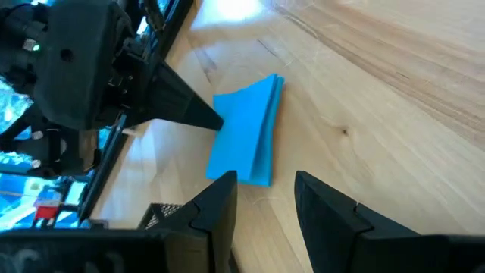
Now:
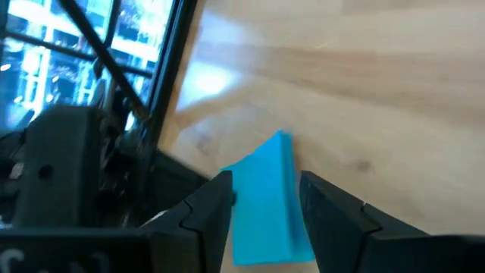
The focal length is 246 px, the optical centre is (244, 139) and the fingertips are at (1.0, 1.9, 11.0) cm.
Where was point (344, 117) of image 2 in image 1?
[341, 82]
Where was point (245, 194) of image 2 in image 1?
[229, 123]
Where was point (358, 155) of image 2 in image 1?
[341, 118]
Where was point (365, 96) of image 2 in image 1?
[367, 68]
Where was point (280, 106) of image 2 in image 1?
[288, 53]
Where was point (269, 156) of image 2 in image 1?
[259, 94]
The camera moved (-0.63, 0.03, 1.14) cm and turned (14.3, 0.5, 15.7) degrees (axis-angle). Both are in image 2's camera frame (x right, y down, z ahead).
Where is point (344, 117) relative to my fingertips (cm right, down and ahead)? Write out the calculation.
Match in image 1: (341, 82)
Lens distortion: small
Without the rotation = (341, 82) rotated by (-14.3, -0.5, -15.7) degrees = (325, 121)
Parallax in x = 325 - 344 = -19 px
Pixels from centre = 325 - 244 = 81 px
Depth = (focal length · move right - pixels from centre · move ahead) / parallax = (246 · (-0.63) - 81 · 1.14) / (-19) = (-154.98 - 92.34) / (-19) = -247.32 / (-19) = 13.0 cm
Right of the camera = (x - centre x) · depth / focal length = (344 - 244) · 13.0 / 246 = 5.3 cm
Down from the camera = (y - centre y) · depth / focal length = (117 - 139) · 13.0 / 246 = -1.2 cm
From the fingertips = (right, down, depth) - fingertips = (5.3, -1.2, 13.0) - (1.0, 1.9, 11.0) = (4.3, -3.1, 2.0) cm
Between the fingers? no
